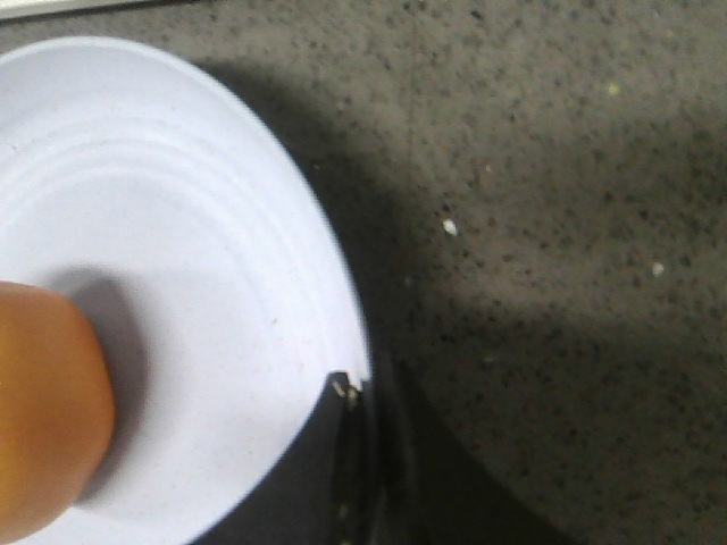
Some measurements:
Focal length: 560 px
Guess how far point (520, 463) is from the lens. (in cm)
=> 14.5 centimeters
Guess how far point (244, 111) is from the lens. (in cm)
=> 15.8 centimeters
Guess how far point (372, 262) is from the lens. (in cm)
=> 16.6 centimeters
